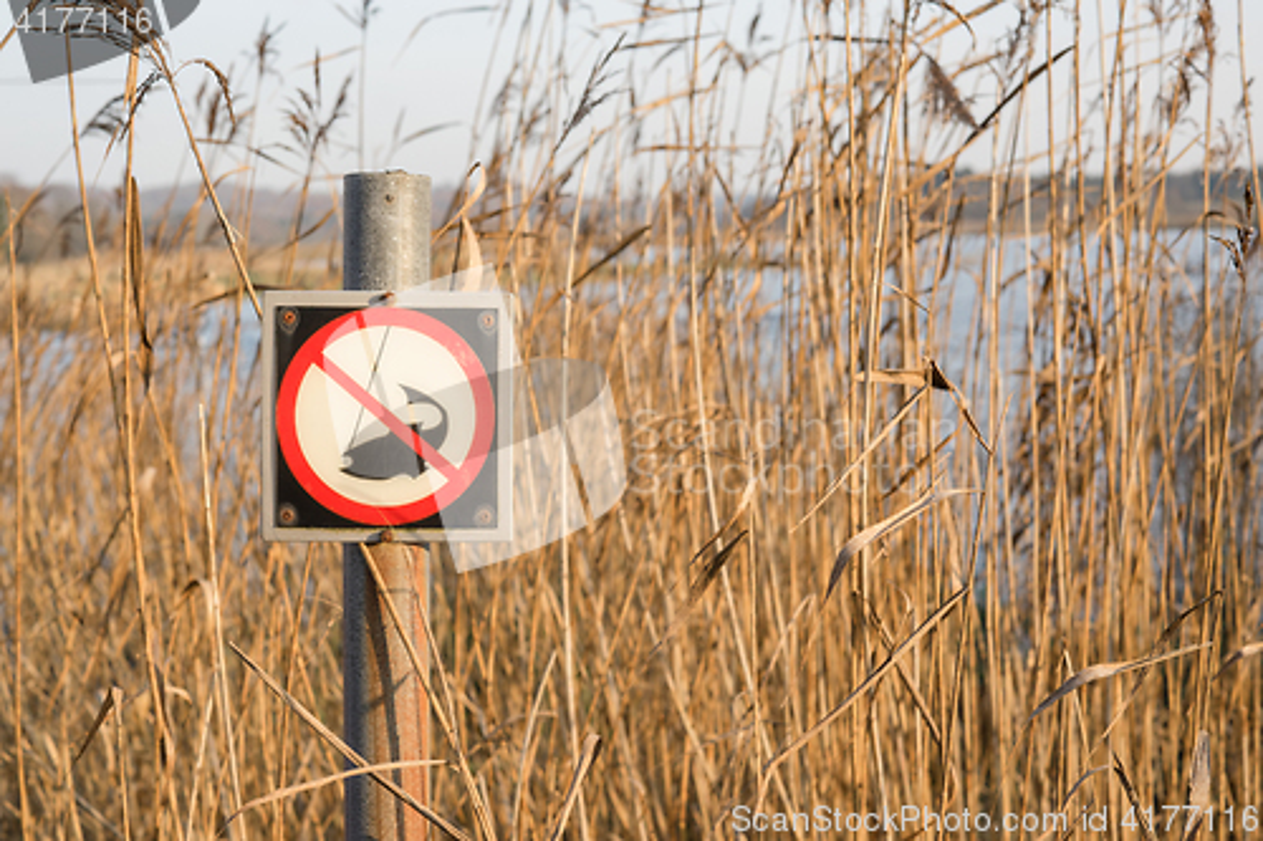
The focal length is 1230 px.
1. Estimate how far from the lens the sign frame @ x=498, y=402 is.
38.7 inches
